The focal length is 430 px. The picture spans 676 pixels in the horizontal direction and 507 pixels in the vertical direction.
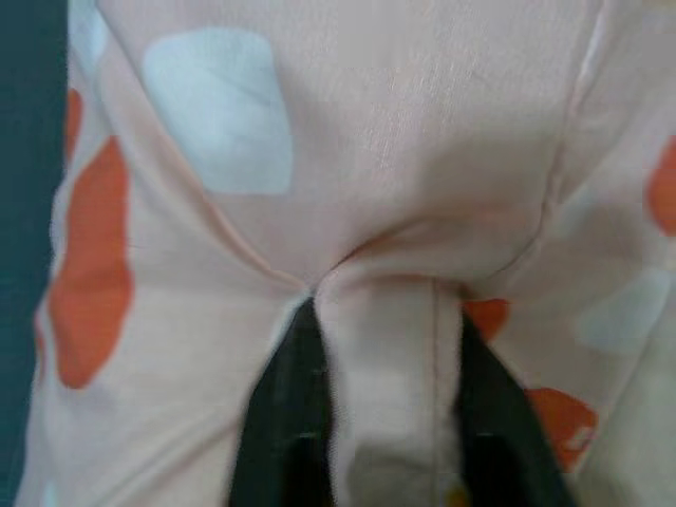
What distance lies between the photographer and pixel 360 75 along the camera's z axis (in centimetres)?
6.9

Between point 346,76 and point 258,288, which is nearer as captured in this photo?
point 346,76

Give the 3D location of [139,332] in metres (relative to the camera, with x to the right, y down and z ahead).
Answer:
(-0.048, 0.021, 0.105)

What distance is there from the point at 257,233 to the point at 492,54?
0.056m

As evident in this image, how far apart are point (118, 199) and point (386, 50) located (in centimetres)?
7.3

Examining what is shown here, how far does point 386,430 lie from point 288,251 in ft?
0.136

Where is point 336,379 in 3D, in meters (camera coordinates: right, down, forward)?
(0.000, 0.023, 0.076)

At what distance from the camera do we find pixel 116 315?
0.106 metres

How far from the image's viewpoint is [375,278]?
81mm

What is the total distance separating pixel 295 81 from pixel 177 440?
0.274 feet

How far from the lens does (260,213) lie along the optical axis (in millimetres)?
89

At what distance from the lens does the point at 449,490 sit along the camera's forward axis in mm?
68

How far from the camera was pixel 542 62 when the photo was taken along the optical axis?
0.065 m

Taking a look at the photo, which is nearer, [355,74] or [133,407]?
[355,74]

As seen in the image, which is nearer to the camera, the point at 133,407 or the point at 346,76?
the point at 346,76

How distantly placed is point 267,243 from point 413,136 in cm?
4.0

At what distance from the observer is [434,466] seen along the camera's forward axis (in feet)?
0.224

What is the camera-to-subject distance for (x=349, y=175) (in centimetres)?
7.5

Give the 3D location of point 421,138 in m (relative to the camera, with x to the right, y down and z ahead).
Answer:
(0.014, -0.018, 0.070)

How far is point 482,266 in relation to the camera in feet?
0.267

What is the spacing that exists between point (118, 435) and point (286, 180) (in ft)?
0.246
